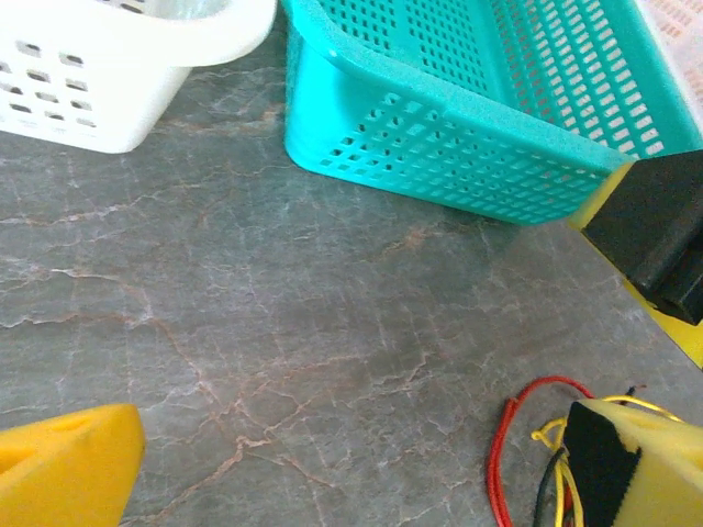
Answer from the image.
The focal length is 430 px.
Behind point x=60, y=488, at a greater camera distance, sits point x=515, y=373, by 18.9 centimetres.
Point x=525, y=473 sits 23.3 centimetres from the camera.
The depth of point x=584, y=318 is 30.9 centimetres.
From the lens, point x=75, y=178 is about 19.1 centimetres away.
Relative to the camera, point x=137, y=79 sits at a depth of 13.6 centimetres.
